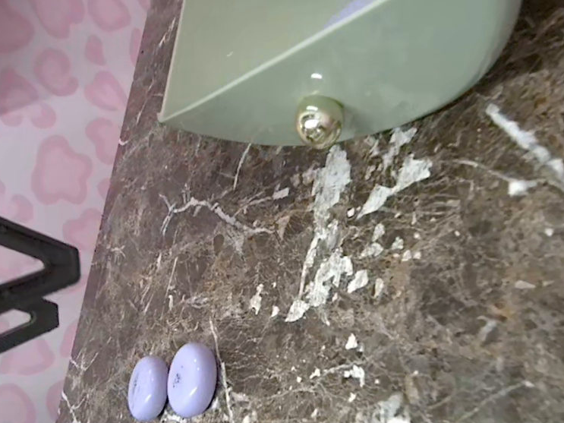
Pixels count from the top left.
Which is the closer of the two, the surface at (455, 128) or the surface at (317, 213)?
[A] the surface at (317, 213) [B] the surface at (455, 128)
[B] the surface at (455, 128)
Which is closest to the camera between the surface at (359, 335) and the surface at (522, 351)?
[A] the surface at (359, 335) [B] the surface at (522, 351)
[B] the surface at (522, 351)
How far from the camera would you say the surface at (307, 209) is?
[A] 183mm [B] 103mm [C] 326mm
[C] 326mm
